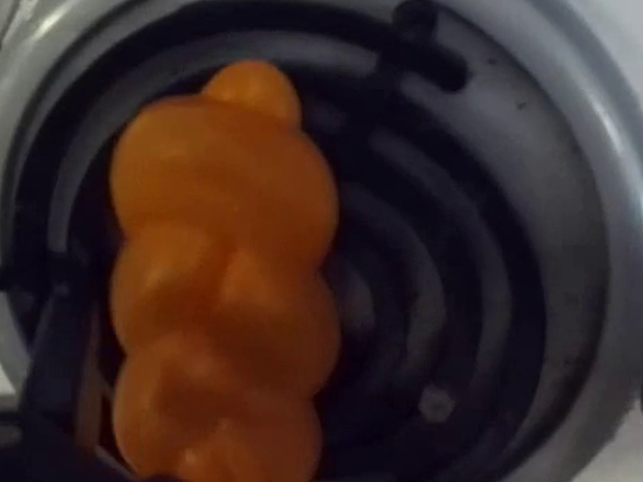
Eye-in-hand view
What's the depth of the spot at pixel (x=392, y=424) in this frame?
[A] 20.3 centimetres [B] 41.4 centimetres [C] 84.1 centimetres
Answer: A
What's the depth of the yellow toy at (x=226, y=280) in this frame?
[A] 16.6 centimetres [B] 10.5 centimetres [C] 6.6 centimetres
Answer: A
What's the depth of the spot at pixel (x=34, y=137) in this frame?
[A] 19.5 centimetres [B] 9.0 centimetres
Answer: A
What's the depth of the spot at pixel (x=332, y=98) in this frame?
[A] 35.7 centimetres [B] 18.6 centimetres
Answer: B
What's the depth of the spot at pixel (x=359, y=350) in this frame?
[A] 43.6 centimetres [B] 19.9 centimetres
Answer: B
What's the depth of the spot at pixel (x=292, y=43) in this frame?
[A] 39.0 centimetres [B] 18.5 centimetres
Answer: B
